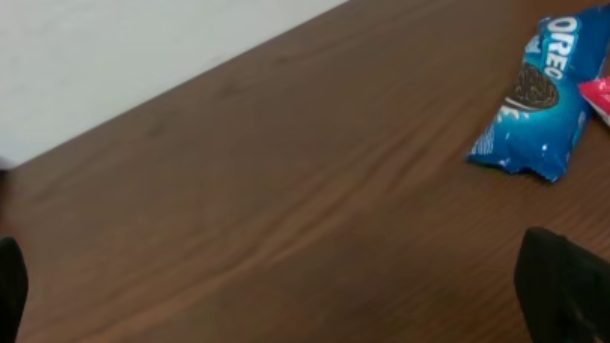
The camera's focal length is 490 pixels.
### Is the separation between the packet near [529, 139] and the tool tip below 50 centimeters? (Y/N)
Y

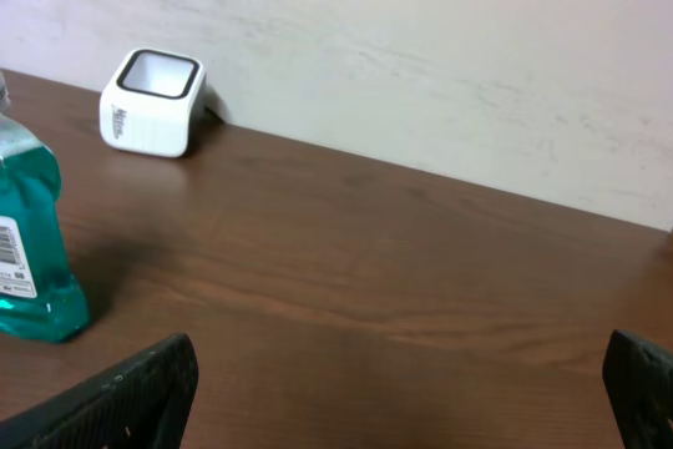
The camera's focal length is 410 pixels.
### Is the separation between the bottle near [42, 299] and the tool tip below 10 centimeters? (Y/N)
N

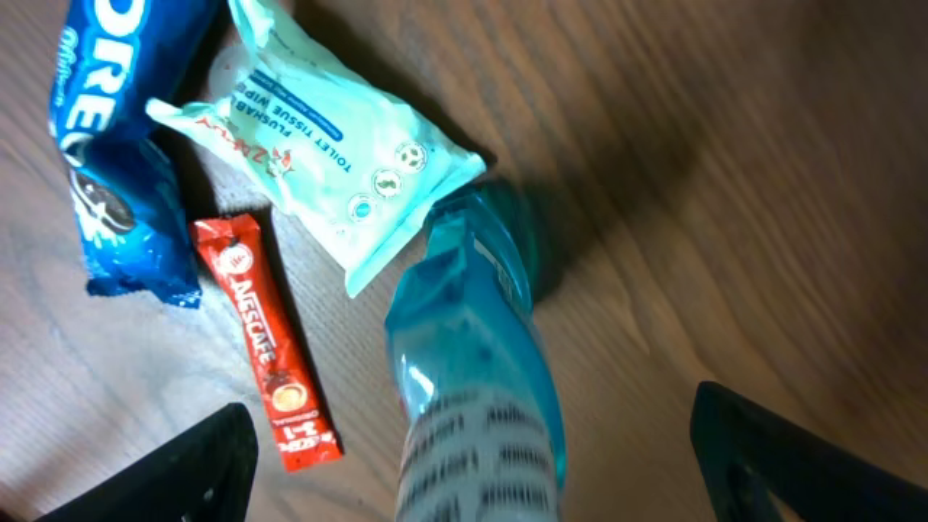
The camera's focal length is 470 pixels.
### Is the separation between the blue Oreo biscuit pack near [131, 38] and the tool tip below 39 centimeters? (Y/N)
Y

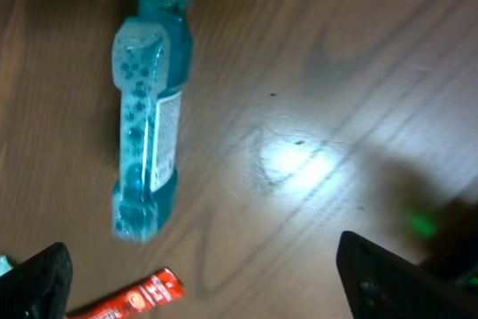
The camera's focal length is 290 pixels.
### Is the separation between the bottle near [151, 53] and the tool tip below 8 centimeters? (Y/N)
N

